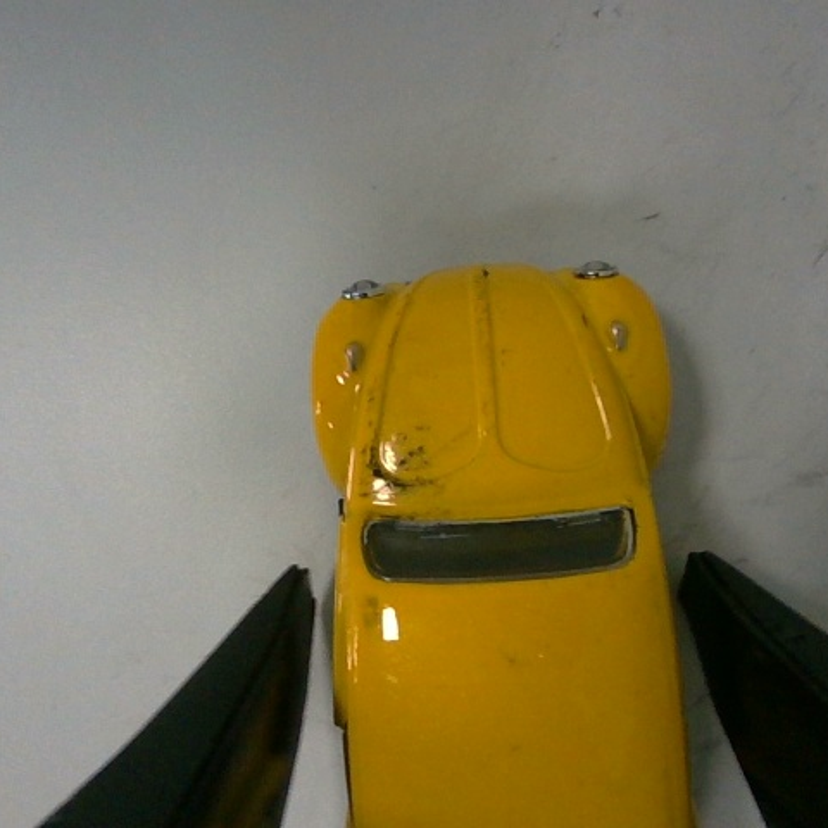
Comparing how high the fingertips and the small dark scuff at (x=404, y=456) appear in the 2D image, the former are lower.
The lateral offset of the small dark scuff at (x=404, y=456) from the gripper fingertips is 0.01 m to the left.
